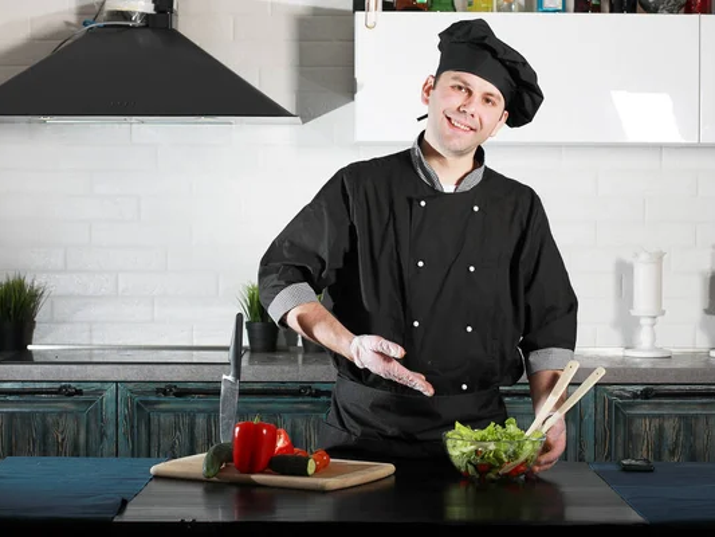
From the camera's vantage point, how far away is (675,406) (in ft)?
14.5

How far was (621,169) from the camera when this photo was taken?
5081 millimetres

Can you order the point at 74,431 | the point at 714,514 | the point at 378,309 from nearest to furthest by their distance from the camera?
the point at 714,514 → the point at 378,309 → the point at 74,431

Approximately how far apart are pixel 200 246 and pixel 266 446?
2596 millimetres

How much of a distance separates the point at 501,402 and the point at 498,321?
22cm

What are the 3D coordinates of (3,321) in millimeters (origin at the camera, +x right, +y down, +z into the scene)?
(-1400, 210, 4876)

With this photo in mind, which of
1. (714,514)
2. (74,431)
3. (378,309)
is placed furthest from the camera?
(74,431)

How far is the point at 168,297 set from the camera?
5.09 meters

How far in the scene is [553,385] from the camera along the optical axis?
317 centimetres

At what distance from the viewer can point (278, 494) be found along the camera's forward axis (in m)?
2.45

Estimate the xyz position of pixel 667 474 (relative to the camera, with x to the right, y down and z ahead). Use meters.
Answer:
(0.69, 0.46, 2.74)

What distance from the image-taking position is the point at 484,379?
317 centimetres

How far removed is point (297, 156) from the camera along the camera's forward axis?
5059mm

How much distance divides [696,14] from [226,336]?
2269 millimetres

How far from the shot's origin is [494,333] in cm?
319

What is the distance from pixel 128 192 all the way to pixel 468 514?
10.3 feet

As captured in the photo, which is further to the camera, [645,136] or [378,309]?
[645,136]

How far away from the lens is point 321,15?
5.03 m

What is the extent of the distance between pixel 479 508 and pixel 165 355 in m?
2.73

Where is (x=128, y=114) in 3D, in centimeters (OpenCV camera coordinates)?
(-82, -55, 443)

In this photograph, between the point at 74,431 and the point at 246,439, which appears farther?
the point at 74,431

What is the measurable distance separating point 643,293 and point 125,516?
3.09 meters

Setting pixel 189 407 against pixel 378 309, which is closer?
pixel 378 309
